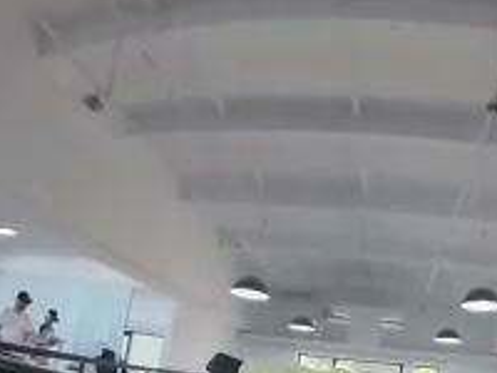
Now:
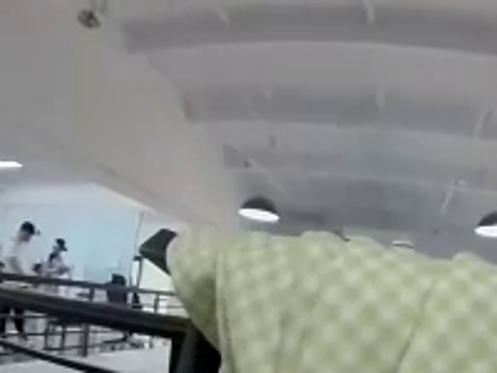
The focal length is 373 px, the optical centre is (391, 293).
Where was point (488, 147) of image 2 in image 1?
[469, 226]
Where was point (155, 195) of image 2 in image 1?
[148, 272]
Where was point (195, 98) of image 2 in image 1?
[190, 181]
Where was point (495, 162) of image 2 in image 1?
[477, 240]
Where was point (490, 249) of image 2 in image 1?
[475, 323]
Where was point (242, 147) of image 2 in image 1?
[234, 229]
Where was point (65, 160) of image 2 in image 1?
[62, 234]
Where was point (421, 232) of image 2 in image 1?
[408, 309]
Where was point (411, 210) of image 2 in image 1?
[397, 288]
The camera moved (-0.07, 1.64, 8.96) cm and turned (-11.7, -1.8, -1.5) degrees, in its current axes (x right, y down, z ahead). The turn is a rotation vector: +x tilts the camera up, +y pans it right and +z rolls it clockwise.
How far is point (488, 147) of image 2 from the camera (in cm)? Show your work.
Same point in image 1: (469, 226)
Lens distortion: too large to triangulate
Depth by eye ≈ 457.5 cm
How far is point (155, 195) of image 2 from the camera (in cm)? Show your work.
Same point in image 1: (148, 272)
Lens distortion: too large to triangulate
Depth by eye ≈ 479.0 cm
